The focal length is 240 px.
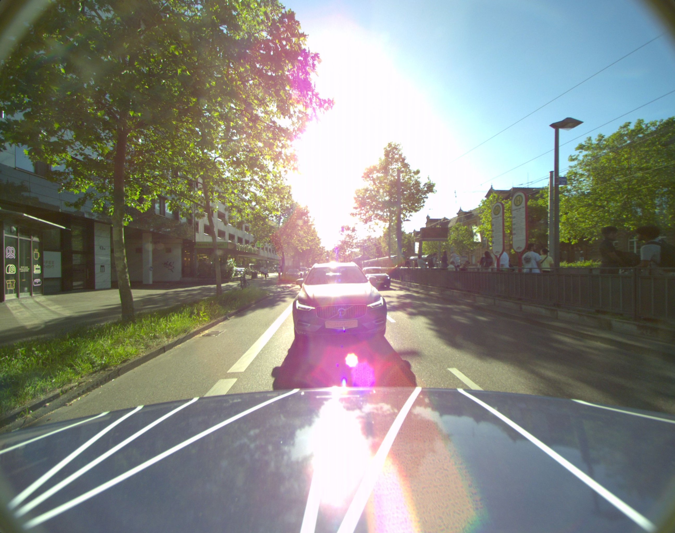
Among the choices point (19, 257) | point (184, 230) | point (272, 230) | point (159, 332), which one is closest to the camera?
point (159, 332)

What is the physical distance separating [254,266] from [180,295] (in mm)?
31608

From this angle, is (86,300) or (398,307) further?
(86,300)

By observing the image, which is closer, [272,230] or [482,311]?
[482,311]

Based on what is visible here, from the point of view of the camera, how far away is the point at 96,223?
14.7 m

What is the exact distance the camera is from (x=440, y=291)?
10886mm

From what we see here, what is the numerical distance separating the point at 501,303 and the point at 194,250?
85.4 ft

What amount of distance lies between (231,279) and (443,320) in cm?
2199

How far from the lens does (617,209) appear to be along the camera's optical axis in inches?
901

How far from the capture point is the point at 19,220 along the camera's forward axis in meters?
9.14

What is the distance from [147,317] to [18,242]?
8.07 metres

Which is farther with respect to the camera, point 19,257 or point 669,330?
point 19,257

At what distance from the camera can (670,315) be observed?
3.76 meters

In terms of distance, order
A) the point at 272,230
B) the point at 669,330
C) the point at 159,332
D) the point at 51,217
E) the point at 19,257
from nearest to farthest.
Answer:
the point at 669,330, the point at 159,332, the point at 19,257, the point at 51,217, the point at 272,230

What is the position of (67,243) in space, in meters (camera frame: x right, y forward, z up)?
(-15.22, 13.28, 1.44)

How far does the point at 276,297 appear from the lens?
1358 cm

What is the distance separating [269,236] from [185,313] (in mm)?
20688

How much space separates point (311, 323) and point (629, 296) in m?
5.68

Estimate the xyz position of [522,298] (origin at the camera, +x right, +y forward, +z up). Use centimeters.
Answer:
(507, 654, -81)

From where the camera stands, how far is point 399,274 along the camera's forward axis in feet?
56.8

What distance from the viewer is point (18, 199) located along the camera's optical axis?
1017 cm

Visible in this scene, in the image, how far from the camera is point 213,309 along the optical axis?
310 inches

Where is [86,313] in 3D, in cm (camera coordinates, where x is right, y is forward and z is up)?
(-885, 832, -157)
